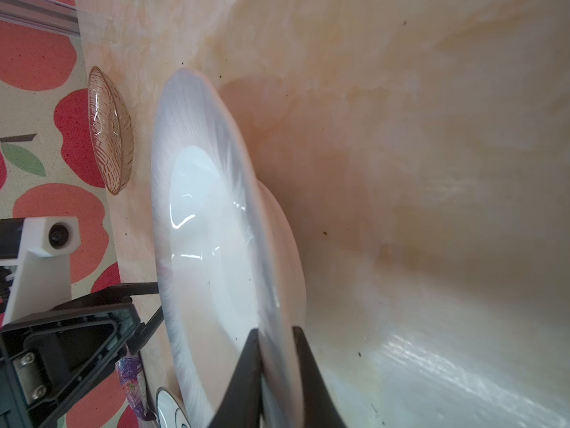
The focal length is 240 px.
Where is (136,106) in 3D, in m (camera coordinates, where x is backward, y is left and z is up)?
(-0.267, 0.174, 0.118)

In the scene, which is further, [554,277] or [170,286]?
[170,286]

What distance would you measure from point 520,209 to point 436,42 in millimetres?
59

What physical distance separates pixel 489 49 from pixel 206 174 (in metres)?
0.130

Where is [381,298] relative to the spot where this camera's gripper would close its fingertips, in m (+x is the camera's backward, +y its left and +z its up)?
(-0.019, -0.049, 0.012)

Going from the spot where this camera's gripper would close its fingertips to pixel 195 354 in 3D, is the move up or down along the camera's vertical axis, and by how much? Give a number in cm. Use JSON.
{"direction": "down", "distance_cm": 4.4}

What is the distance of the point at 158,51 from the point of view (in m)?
0.214

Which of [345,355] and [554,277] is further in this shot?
[345,355]

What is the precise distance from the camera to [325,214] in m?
0.126

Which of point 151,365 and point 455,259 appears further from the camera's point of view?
point 151,365

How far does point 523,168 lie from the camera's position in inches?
3.09

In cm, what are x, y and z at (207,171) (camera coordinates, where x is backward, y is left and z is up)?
(-13.7, 4.6, 2.3)

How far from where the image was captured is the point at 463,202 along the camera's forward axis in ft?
0.293

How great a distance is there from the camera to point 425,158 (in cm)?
9.4

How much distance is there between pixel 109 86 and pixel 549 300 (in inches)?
16.86

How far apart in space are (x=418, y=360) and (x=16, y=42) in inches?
25.97

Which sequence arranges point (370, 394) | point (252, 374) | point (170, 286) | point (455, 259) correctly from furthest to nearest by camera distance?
point (170, 286) > point (370, 394) > point (455, 259) > point (252, 374)

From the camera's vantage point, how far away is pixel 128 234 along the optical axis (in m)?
0.376

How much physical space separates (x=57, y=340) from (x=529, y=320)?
231mm

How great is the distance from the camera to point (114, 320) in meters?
0.160

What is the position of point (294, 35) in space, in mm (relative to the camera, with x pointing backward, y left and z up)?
(-121, -4, 85)

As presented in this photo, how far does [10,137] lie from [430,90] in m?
0.603

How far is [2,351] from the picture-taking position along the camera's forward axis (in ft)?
0.407

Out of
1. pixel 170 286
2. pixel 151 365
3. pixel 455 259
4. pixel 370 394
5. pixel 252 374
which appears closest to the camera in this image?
pixel 252 374

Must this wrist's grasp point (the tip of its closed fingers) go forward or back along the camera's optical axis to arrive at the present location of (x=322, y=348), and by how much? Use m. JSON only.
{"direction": "forward", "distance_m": 0.047}

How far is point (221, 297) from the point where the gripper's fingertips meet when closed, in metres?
0.083

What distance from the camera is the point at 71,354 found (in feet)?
0.479
